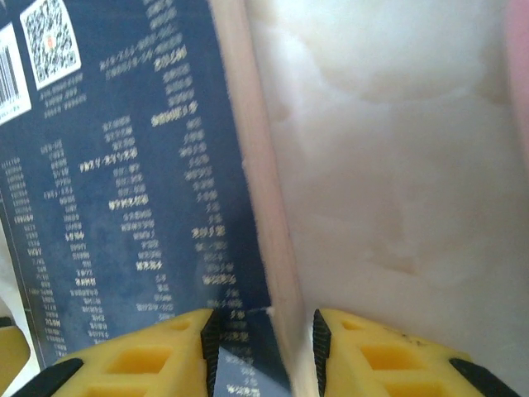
Prompt: A horizontal line sweeps down the photo from the top edge. Which of the dark blue book at (124, 182) or the QR code at (50, 37) does it touch first?
Response: the QR code

Prompt: Counting pixel columns from the left edge, does the dark blue book at (124, 182) sit in a higher-numbered column than the barcode at (6, 74)?
Response: yes

Prompt: Suppose the camera were aimed squarely at the barcode at (6, 74). Which way, left or right, should it pan to center the dark blue book at (124, 182)?
Response: right

Prompt: To crop the dark blue book at (124, 182) out of the photo while keeping the QR code at (50, 37), which edge should you trim from: top or bottom?
Response: bottom

